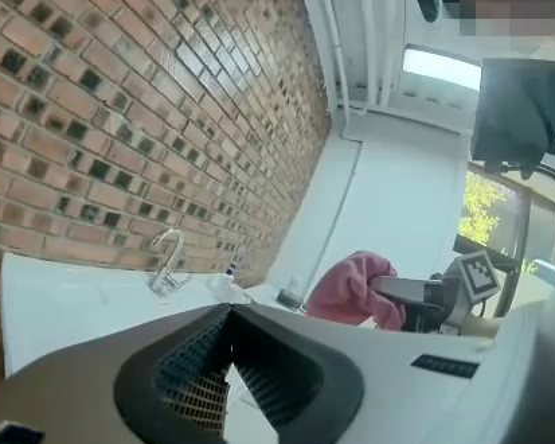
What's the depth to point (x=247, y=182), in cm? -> 103.6 cm.
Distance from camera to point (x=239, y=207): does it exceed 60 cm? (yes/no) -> Yes.
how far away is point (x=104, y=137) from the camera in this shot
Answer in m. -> 0.360 m.
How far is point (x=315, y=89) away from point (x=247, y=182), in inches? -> 38.1 in.
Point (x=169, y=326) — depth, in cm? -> 7.6 cm.
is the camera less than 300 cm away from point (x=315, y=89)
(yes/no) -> Yes.
